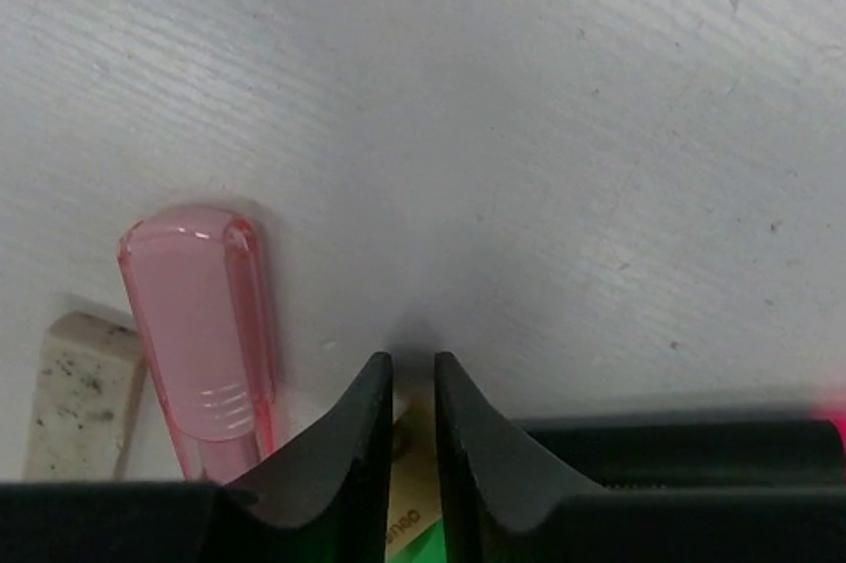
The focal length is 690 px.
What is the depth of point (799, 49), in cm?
11.8
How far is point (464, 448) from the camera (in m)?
0.093
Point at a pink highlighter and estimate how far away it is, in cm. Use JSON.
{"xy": [191, 262], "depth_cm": 13.2}
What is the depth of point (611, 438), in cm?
14.4
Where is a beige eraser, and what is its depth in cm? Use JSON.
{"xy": [89, 366], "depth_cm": 14.4}
